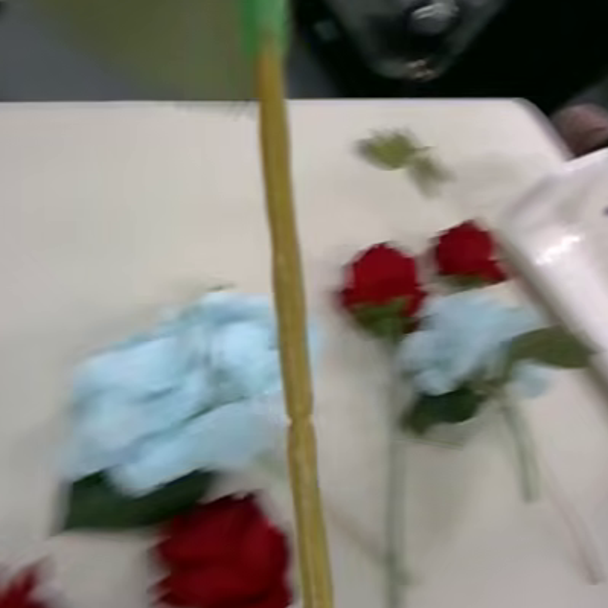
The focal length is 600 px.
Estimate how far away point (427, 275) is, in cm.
67.3
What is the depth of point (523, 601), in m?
0.517
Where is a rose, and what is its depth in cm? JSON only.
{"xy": [467, 252], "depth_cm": 65.7}
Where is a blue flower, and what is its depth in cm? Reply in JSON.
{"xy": [215, 380], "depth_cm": 35.1}
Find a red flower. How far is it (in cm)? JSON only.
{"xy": [230, 563], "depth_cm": 32.6}
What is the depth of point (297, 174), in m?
0.628
